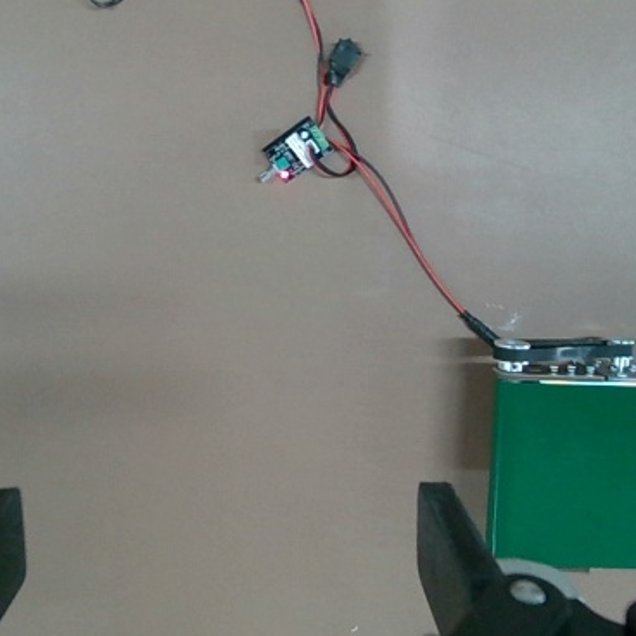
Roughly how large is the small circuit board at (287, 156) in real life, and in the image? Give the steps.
Real size ≈ 6.5 cm
Edges: (259, 177), (322, 132)
Size in pixels = √((322 − 259)² + (177 − 132)²) = 77 px
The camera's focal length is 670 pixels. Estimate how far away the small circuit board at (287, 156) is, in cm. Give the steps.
Depth = focal length × real size ÷ size in pixels = 670 × 6.5 ÷ 77 = 56.6 cm
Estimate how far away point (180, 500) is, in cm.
59.3
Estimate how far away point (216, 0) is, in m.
0.563
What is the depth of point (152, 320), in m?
0.582
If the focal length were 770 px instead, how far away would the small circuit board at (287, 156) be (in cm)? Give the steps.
Depth = focal length × real size ÷ size in pixels = 770 × 6.5 ÷ 77 = 65.0 cm
